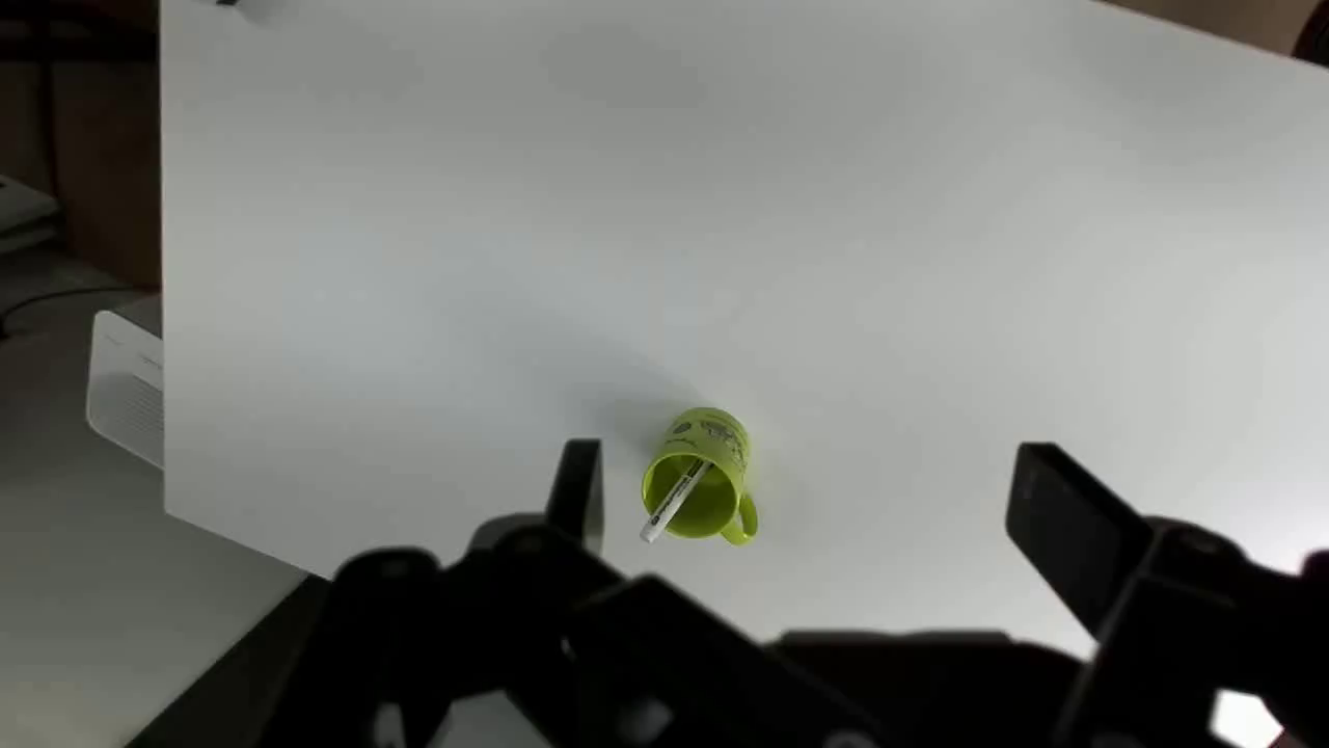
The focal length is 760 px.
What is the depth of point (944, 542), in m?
0.722
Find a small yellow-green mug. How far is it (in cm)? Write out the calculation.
Position in the image: (708, 434)
Edges: (699, 408), (699, 537)
Size in pixels = 537 − 408 = 129 px
Real size ≈ 11.6 cm
Distance from the camera = focal length × real size ÷ size in pixels = 760 × 11.6 ÷ 129 = 68.3 cm
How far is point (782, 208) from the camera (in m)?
0.637
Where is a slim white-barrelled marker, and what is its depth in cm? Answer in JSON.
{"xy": [667, 510], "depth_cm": 65.8}
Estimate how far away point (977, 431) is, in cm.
67.3
